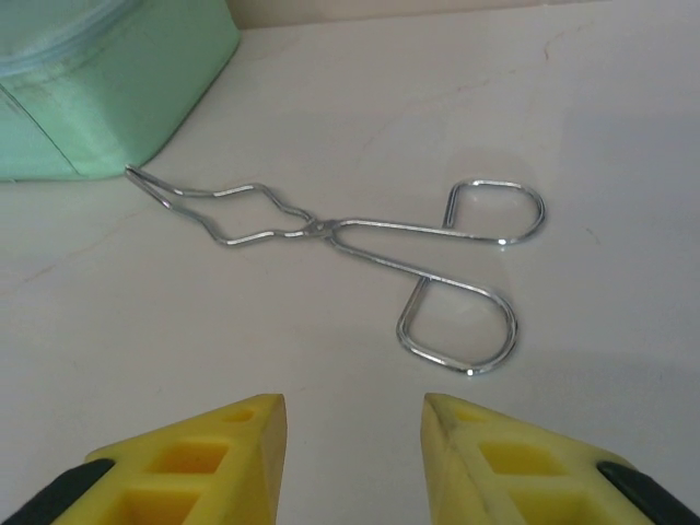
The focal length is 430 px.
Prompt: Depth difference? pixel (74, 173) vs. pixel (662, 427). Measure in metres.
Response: Approx. 0.158 m.

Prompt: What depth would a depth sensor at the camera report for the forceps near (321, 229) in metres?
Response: Approx. 0.225 m.

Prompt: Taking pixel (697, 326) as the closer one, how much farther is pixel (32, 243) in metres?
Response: Approx. 0.114 m.

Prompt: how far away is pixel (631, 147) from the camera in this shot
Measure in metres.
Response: Approx. 0.221 m.

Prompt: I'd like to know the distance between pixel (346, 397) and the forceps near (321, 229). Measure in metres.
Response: Approx. 0.092 m.

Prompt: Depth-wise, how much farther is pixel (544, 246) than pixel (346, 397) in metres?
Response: Approx. 0.026 m.

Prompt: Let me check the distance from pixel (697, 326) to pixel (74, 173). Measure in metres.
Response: Approx. 0.359 m.

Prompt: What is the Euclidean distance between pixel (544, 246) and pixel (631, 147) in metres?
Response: Approx. 0.084 m.

